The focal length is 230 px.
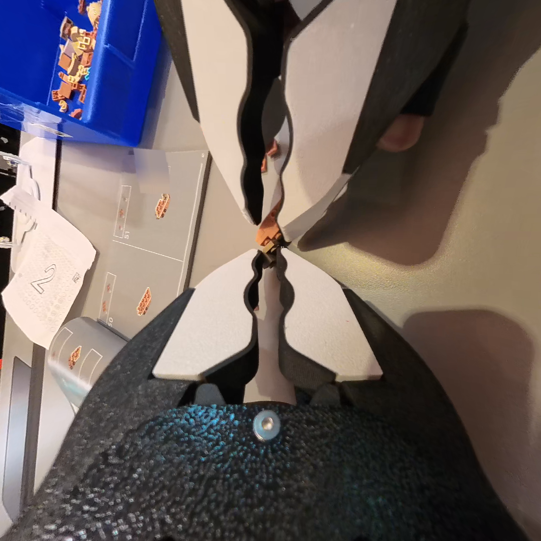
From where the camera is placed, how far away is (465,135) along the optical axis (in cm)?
10.7

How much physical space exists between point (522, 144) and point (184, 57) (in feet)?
0.467

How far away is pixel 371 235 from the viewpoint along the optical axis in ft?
0.410

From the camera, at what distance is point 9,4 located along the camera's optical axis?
0.965 feet

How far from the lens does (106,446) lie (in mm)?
49

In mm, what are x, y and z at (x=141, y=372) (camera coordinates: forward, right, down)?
(63, -36, 28)

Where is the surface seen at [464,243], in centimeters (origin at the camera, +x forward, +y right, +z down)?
(10.5, 9.0, -1.2)

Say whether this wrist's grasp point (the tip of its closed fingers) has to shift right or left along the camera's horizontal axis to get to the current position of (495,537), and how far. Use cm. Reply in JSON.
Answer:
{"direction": "right", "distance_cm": 3.9}

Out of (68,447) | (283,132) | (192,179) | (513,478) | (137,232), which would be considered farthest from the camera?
(137,232)

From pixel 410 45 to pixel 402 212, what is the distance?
7.7 centimetres

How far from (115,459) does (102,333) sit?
219 millimetres

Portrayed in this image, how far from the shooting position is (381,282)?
121 mm

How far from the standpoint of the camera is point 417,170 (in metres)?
0.116

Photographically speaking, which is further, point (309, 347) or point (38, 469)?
point (38, 469)

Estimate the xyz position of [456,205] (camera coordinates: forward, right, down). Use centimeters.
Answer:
(10.7, 8.8, -3.1)

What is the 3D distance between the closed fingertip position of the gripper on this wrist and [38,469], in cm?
47.8

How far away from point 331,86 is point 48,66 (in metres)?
0.504

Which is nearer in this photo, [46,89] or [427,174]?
[427,174]

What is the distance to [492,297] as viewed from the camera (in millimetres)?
100

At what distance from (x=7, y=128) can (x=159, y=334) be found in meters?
2.079

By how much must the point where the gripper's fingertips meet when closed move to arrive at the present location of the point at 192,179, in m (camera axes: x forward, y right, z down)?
(0.050, -0.066, -0.066)

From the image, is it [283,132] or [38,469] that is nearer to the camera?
[283,132]

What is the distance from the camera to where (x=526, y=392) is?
94 millimetres

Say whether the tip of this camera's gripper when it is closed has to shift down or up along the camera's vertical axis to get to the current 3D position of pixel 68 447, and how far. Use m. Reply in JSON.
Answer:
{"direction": "down", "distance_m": 0.049}

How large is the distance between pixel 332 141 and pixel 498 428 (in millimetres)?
136

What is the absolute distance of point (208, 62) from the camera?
0.265 feet

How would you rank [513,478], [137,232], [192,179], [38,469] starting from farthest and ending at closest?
1. [38,469]
2. [137,232]
3. [192,179]
4. [513,478]
